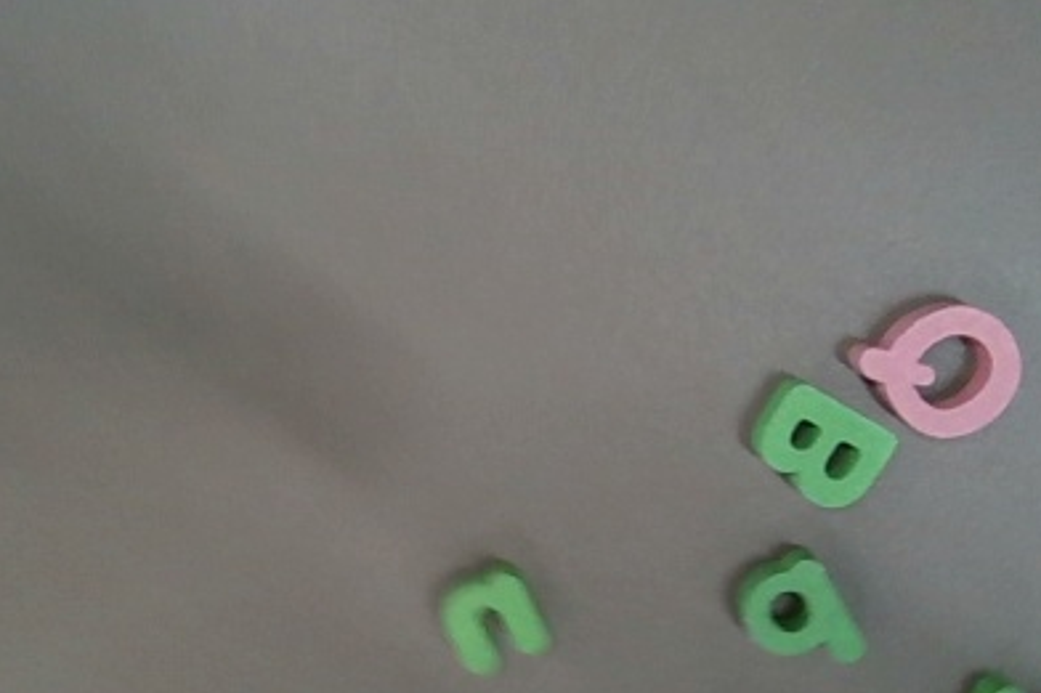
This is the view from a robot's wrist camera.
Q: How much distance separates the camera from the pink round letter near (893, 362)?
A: Estimated at 24.8 cm.
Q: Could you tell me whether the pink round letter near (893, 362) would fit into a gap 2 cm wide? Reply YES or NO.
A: NO
